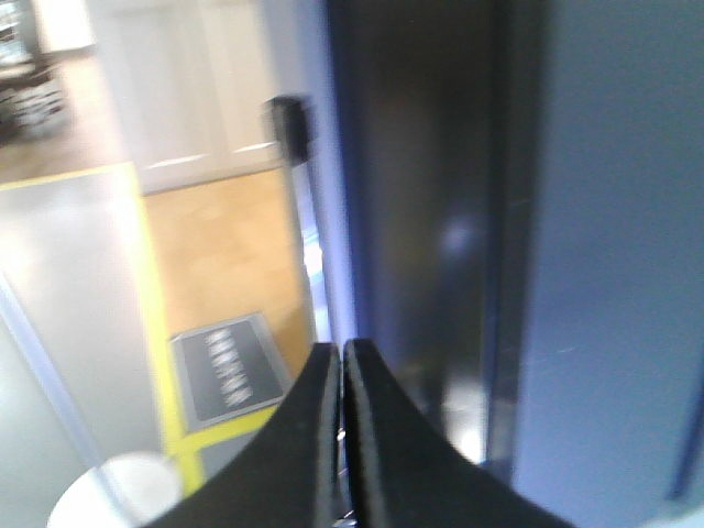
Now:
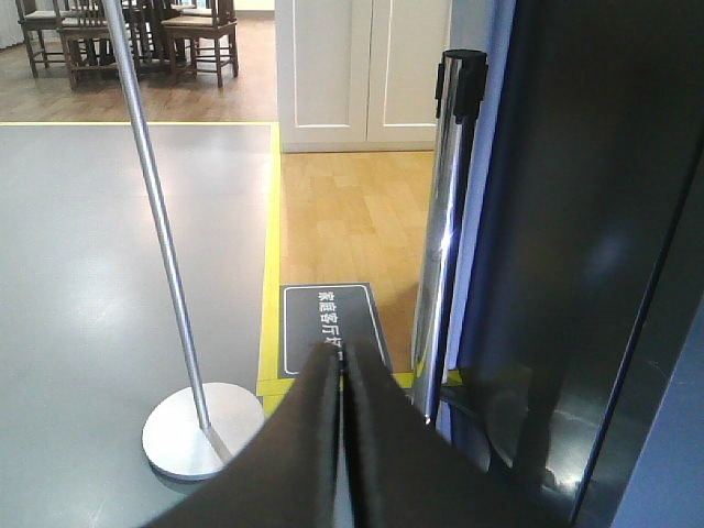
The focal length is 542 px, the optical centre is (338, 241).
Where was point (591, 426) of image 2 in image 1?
[477, 413]
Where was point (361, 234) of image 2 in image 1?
[240, 264]
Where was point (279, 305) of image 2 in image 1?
[170, 358]
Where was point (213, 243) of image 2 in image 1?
[84, 310]
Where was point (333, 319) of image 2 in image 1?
[226, 360]
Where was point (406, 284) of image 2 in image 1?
[294, 304]
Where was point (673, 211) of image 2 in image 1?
[495, 214]
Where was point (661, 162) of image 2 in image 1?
[477, 173]
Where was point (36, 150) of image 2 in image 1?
out of view
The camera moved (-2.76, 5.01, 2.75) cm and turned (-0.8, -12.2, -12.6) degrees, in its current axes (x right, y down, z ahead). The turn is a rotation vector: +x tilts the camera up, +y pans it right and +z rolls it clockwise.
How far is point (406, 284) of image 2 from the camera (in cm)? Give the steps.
Same point in image 1: (294, 304)
Lens distortion: small
With the camera's turn undone = (294, 304) rotated by (0.8, 12.2, 12.6) degrees = (397, 298)
Disparity in y = 298 − 284 = 14 px
Pixels from centre = 298 − 241 = 57 px
Depth = (focal length × move down − pixels from centre × move ahead) ÷ disparity = (542 × 5.01 − 57 × 2.75) ÷ 14 = (2715.42 − 156.75) ÷ 14 = 2558.67 ÷ 14 = 182.8 cm
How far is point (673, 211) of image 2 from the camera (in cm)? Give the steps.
Same point in image 1: (495, 214)
Lens distortion: small
With the camera's turn undone = (495, 214) rotated by (0.8, 12.2, 12.6) degrees = (633, 255)
Disparity in y = 255 − 211 = 44 px
Pixels from centre = 255 − 241 = 14 px
Depth = (focal length × move down − pixels from centre × move ahead) ÷ disparity = (542 × 5.01 − 14 × 2.75) ÷ 44 = (2715.42 − 38.5) ÷ 44 = 2676.92 ÷ 44 = 60.8 cm
